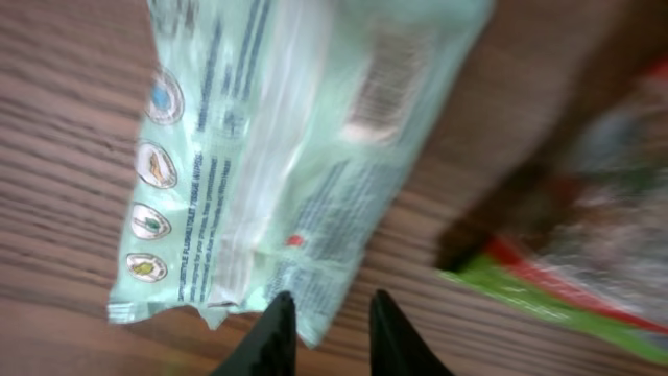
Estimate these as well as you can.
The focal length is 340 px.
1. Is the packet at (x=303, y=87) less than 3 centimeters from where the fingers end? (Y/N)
N.
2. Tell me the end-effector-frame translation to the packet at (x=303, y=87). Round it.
Shift 1 centimeter left, 6 centimeters up and 3 centimeters forward.
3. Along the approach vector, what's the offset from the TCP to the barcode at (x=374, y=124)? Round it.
The barcode at (x=374, y=124) is 3 centimeters ahead.
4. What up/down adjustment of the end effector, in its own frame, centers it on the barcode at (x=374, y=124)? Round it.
The gripper should go 4 centimeters up.
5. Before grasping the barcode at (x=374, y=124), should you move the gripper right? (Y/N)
Y.
